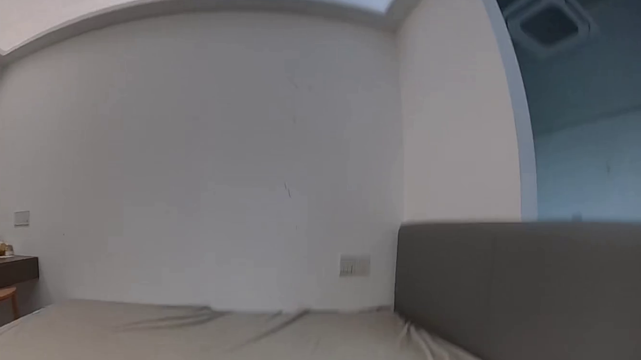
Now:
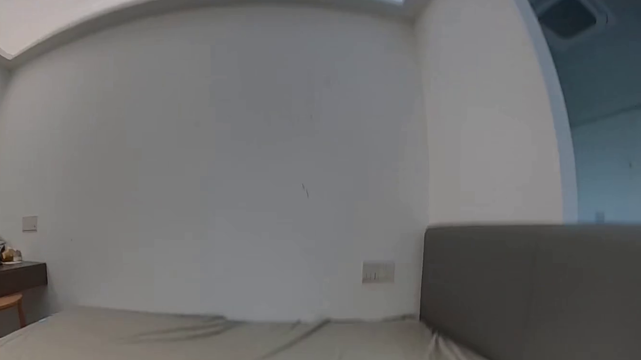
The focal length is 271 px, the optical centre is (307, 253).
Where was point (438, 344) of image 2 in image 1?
[410, 332]
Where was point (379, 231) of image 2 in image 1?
[356, 228]
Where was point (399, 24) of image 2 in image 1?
[381, 33]
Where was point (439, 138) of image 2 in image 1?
[414, 143]
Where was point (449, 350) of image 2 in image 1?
[420, 337]
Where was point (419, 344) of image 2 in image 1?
[391, 332]
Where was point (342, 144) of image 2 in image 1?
[323, 147]
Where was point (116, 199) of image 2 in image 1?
[107, 195]
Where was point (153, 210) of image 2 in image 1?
[144, 206]
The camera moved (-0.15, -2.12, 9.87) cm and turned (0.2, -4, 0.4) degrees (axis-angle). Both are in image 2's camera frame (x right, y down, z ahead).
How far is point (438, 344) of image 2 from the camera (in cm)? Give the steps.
Match in image 1: (410, 332)
Lens distortion: too large to triangulate
Depth ~ 101.8 cm
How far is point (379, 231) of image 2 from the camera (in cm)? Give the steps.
Match in image 1: (356, 228)
Lens distortion: small
Corrected for the turn = (356, 228) rotated by (-0.2, 4, -0.4) degrees = (376, 228)
Disparity in x = 376 - 379 = -3 px, too small to triangulate
Depth ~ 136.9 cm
